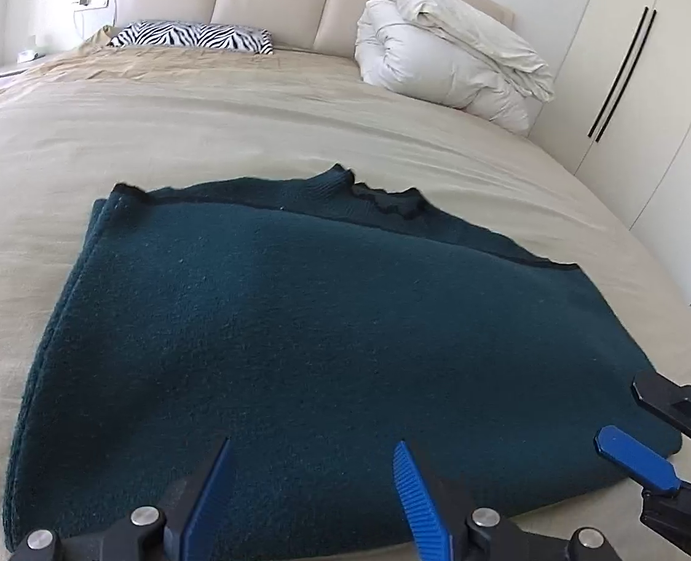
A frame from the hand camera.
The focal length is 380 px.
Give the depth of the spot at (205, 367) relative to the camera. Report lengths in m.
0.14 m

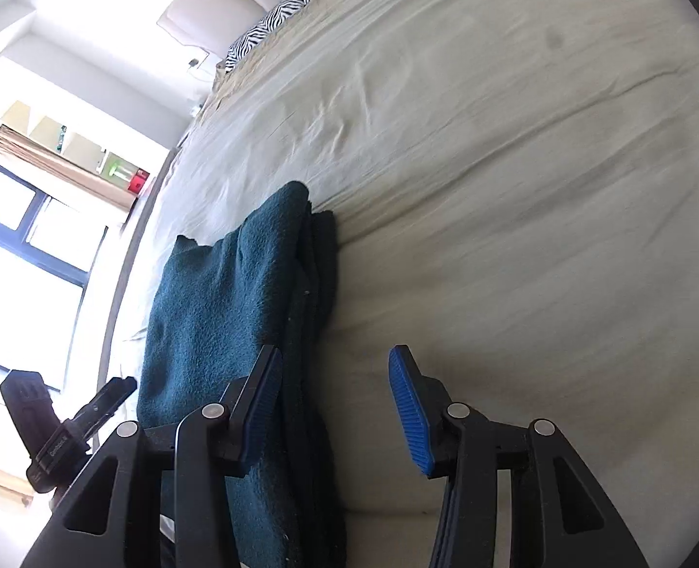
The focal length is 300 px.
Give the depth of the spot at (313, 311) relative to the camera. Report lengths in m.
0.16 m

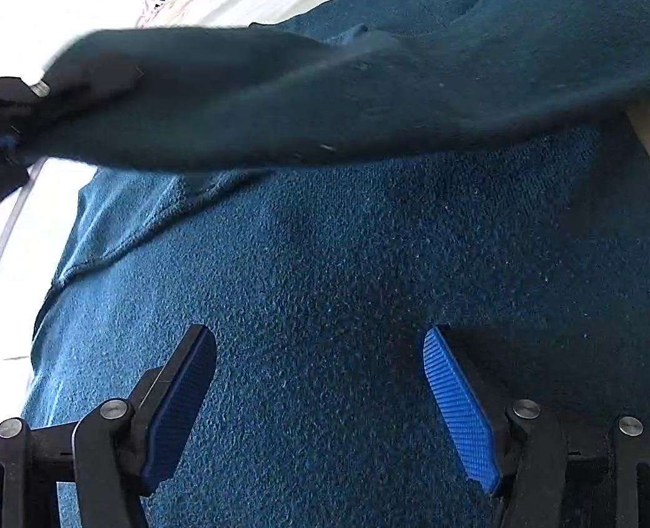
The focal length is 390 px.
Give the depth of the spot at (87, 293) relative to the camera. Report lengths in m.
0.28 m

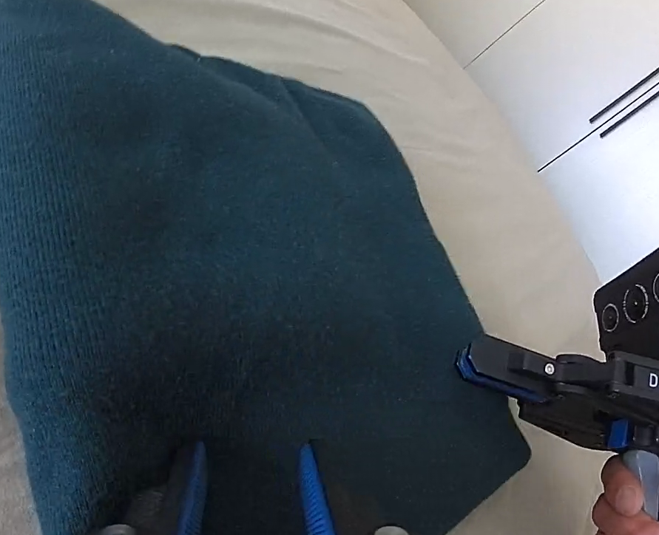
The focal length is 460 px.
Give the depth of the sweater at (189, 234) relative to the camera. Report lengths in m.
0.12 m

